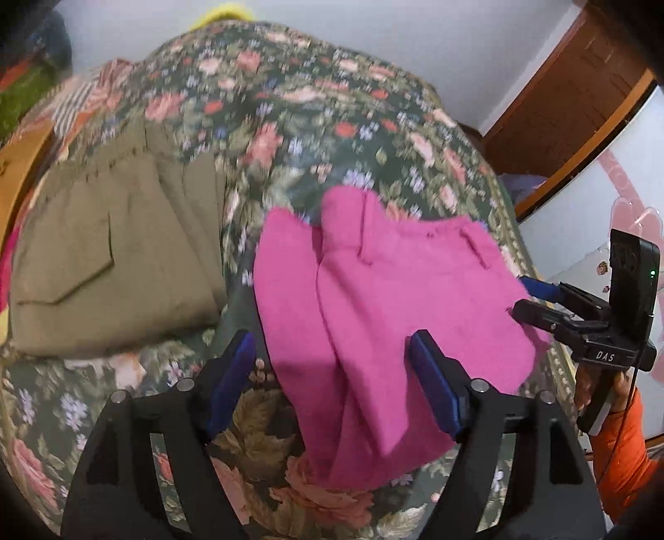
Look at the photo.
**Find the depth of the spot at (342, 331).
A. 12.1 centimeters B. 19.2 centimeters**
A

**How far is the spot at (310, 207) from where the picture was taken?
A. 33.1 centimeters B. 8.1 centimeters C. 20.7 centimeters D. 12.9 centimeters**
C

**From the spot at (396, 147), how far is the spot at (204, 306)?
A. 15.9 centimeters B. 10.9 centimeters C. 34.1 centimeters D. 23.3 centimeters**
D

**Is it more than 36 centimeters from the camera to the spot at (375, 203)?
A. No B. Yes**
A

